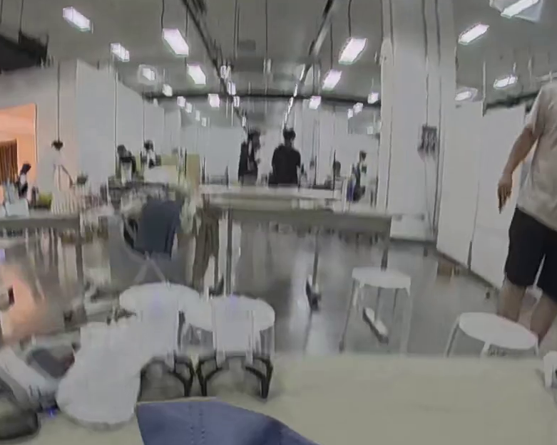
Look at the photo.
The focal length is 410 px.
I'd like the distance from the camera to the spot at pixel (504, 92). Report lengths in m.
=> around 7.15 m
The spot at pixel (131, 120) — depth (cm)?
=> around 713 cm
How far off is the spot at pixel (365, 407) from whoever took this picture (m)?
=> around 0.74 m
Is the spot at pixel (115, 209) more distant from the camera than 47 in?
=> yes
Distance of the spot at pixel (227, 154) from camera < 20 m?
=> yes
